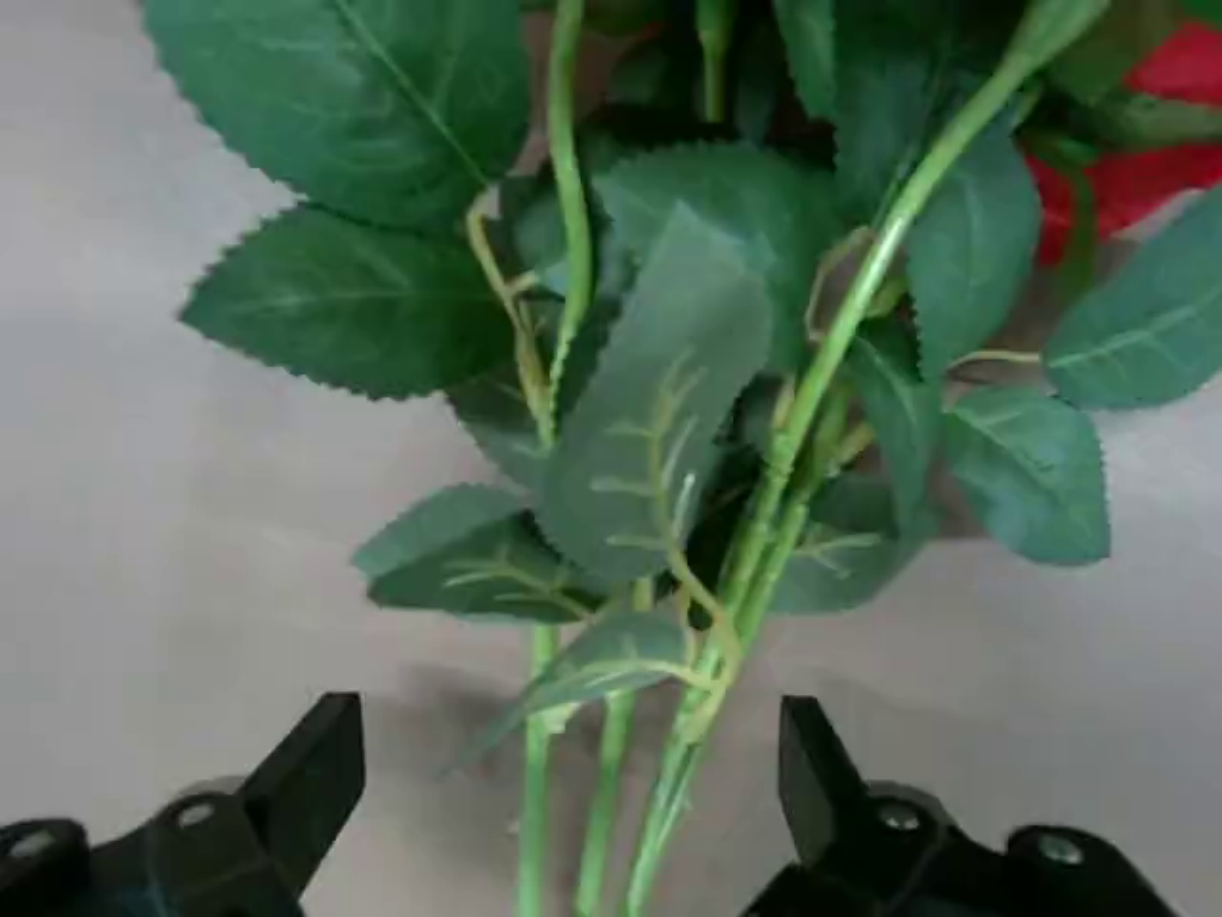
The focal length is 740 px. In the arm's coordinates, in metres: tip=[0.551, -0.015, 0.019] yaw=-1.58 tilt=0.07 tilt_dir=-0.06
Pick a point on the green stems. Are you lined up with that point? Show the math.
Green stems: at (608, 791)
Going straight down, the gripper lands at: (575, 709)
Gap right in the picture ≈ 0.007 m
Gap up in the picture ≈ -0.026 m
Picture right, in the arm's axes = (cos(yaw), sin(yaw)) = (cos(-1.58), sin(-1.58)) = (-0.009, -1.000)
Picture up, in the arm's axes = (-sin(yaw), cos(yaw)) = (1.000, -0.009)
Move = gap right * picture right + gap up * picture up = 0.007 * (-0.009, -1.000) + (-0.026) * (1.000, -0.009) = (-0.026, -0.007) m
New position = tip + move = (0.551, -0.015) + (-0.026, -0.007) = (0.525, -0.022) m
Distance to move = sqrt((-0.026)^2 + (-0.007)^2) = 0.027 m
Lined up (within 0.02 m)? 0.027 >= 0.02, so no
